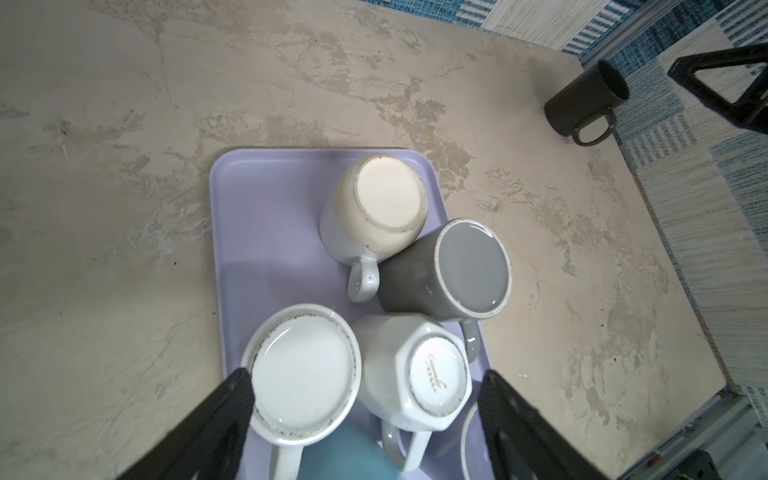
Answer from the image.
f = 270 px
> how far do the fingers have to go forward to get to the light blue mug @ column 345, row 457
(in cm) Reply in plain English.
4.7 cm ahead.
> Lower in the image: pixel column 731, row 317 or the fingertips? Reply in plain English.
In the image, the fingertips appear lower than pixel column 731, row 317.
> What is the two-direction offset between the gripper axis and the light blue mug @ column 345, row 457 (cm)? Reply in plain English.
I'd say 1.6 cm left and 14.1 cm down.
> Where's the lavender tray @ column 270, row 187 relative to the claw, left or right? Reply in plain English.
My answer: left.
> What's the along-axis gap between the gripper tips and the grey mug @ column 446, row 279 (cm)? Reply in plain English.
10.3 cm or so.
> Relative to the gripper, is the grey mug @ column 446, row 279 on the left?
no
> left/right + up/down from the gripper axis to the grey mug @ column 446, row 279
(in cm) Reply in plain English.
You'd move 6.0 cm right and 3.2 cm down.
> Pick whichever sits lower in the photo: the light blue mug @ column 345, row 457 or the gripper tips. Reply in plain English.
The light blue mug @ column 345, row 457 is lower in the photo.
